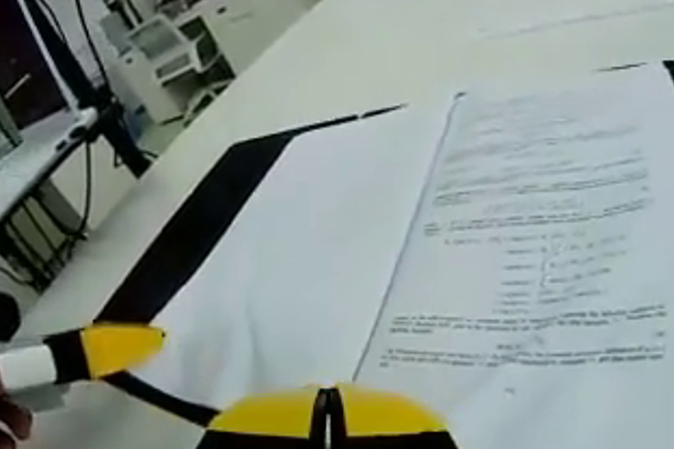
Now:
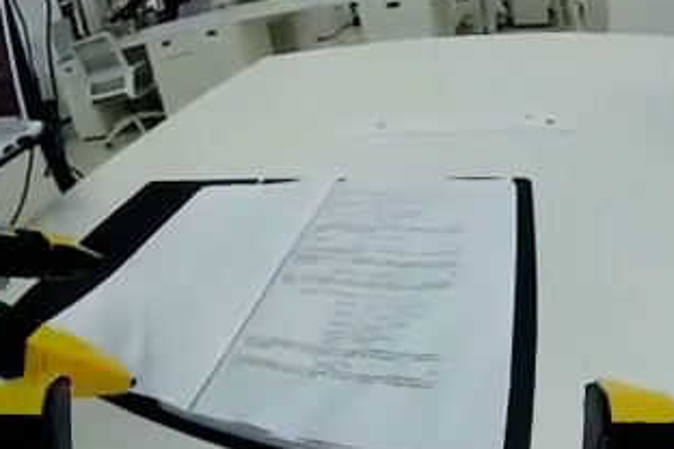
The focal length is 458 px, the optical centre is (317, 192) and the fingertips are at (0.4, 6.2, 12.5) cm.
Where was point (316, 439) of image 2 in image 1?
out of view
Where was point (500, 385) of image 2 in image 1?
out of view
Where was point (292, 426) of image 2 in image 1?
[485, 446]
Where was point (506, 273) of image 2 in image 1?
out of view
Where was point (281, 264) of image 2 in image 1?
[416, 212]
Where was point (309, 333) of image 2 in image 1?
[478, 302]
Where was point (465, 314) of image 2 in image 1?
out of view
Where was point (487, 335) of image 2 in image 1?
out of view
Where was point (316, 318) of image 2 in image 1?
[482, 279]
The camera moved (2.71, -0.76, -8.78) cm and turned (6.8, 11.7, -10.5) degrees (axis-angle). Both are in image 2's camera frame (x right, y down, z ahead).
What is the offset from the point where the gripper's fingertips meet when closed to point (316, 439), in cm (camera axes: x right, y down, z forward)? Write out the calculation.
In image 1: out of view, so can't triangulate
Estimated depth: about 21.9 cm
Right of the camera: about -0.1 cm
Down from the camera: about 13.2 cm
Offset = (right, down, depth) - fingertips = (-0.1, 13.2, 21.9) - (0.4, 6.2, 12.5) = (-0.5, 7.0, 9.4) cm
Between the fingers? no
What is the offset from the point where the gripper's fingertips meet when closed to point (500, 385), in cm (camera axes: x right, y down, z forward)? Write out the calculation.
In image 1: out of view, so can't triangulate
Estimated depth: about 22.3 cm
Right of the camera: about 10.1 cm
Down from the camera: about 10.7 cm
Offset = (right, down, depth) - fingertips = (10.1, 10.7, 22.3) - (0.4, 6.2, 12.5) = (9.7, 4.5, 9.8) cm
Between the fingers? no
